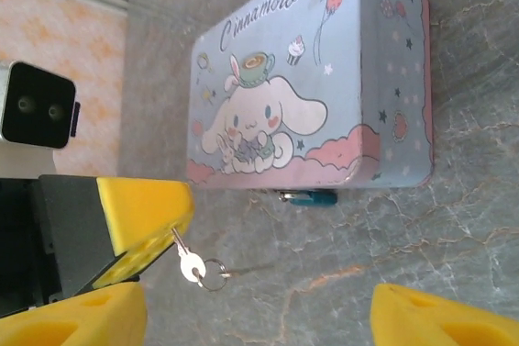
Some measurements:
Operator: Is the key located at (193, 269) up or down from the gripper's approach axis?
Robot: down
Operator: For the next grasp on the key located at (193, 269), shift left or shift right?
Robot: left
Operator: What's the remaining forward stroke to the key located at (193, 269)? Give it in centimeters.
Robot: approx. 6.4 cm
